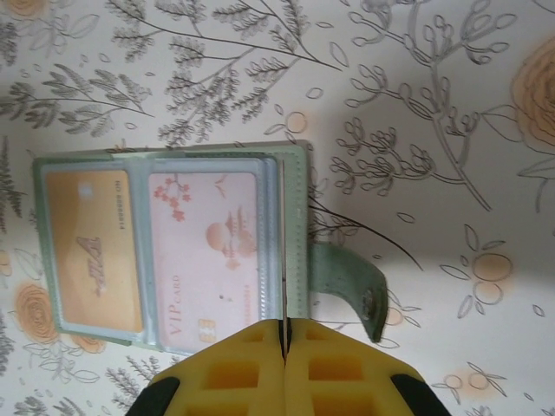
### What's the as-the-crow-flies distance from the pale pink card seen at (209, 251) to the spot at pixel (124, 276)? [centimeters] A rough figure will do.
5

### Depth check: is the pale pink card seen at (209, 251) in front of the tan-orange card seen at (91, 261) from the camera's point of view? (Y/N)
Y

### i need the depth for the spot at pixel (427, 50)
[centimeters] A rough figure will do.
12

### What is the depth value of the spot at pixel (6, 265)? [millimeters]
216

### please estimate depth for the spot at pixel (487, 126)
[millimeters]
120

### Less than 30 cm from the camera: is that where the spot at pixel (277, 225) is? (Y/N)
Y

